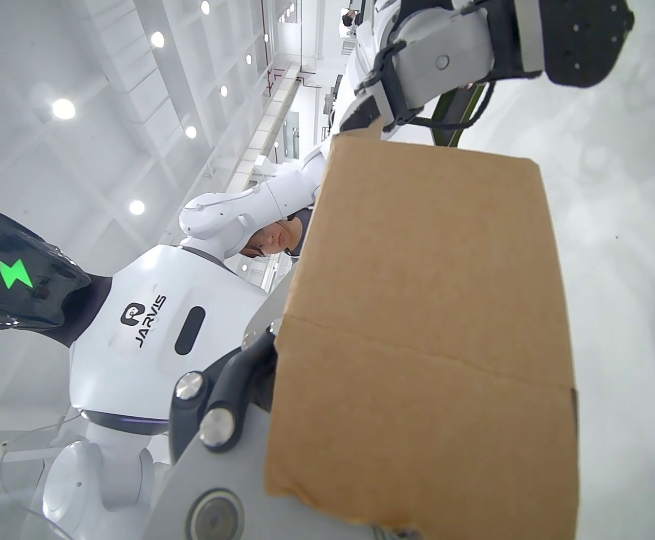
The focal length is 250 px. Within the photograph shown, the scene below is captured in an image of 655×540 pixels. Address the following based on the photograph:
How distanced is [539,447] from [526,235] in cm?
5.7

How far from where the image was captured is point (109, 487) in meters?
0.294

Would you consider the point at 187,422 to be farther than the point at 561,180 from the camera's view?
No

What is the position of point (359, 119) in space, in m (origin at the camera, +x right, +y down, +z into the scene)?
(0.026, -0.088, 0.151)

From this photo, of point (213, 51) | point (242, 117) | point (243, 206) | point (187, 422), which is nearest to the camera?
point (187, 422)

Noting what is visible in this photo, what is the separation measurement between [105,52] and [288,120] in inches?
159.24

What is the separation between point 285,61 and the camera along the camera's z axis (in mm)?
6807

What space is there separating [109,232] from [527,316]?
5.296 meters

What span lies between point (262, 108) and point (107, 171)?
439.9 centimetres

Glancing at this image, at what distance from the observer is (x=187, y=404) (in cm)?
6.5

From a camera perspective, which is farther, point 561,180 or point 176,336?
point 176,336

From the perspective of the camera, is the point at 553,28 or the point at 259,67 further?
the point at 259,67

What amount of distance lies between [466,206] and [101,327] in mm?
444

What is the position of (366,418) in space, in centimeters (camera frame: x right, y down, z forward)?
(1.1, 3.5, 5.2)

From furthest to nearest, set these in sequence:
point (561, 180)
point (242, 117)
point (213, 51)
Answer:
point (242, 117), point (213, 51), point (561, 180)

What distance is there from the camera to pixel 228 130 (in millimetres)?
5919

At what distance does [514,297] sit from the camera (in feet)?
0.211

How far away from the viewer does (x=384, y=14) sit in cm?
21.5

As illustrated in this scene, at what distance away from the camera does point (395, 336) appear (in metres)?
0.061

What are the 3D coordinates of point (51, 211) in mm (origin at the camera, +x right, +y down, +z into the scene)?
(-3873, -673, 3297)

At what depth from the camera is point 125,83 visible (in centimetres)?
362.6

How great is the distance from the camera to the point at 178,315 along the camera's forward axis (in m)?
0.343

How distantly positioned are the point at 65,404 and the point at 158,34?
614.4 centimetres
